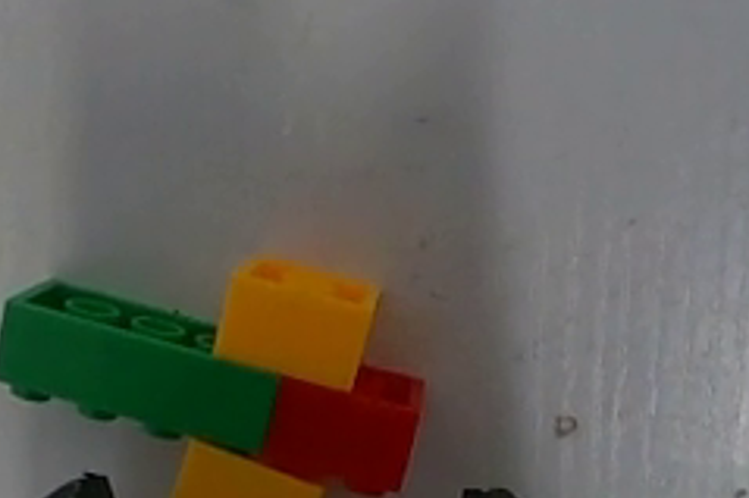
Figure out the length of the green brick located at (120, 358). About 1.3 inches, I think.
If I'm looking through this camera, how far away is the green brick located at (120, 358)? Depth: 5.4 inches.
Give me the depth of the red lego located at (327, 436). Estimated at 5.3 inches.
